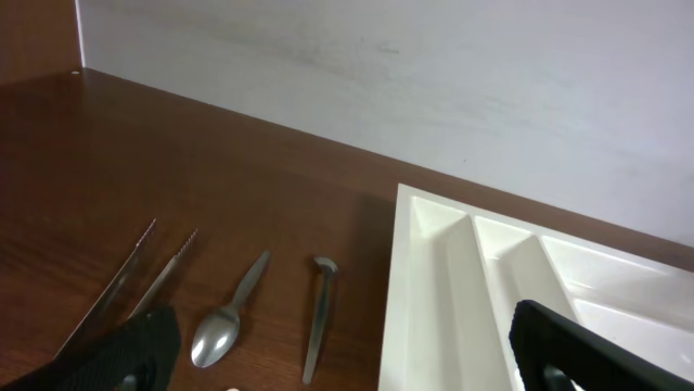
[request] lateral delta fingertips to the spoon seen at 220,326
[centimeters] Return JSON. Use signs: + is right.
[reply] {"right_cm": -9.4}
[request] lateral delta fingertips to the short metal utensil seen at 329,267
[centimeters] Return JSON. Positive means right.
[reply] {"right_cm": -1.9}
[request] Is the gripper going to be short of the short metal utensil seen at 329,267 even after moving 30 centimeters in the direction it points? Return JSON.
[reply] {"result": false}
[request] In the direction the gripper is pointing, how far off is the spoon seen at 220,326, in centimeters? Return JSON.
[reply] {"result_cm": 11.9}
